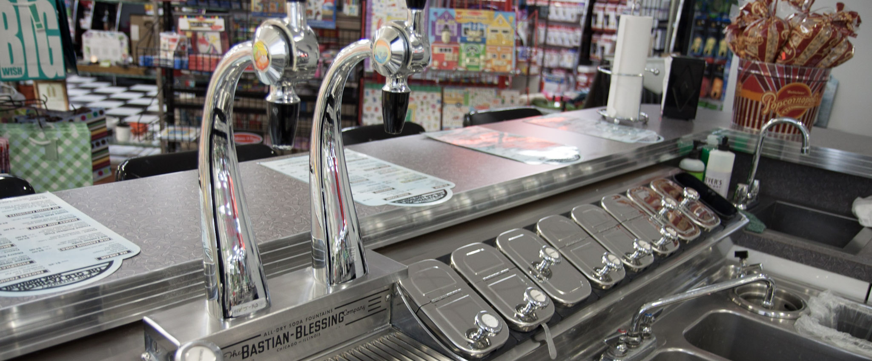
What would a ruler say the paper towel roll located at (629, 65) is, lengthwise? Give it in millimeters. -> about 279 millimeters
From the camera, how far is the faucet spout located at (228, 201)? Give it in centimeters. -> about 97.8 centimeters
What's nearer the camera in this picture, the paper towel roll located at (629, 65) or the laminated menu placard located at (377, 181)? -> the laminated menu placard
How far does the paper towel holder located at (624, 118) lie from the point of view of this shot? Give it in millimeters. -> about 2183 millimeters
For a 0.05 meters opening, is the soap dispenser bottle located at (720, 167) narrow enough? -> no
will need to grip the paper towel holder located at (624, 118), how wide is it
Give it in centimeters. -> about 14.3 centimeters
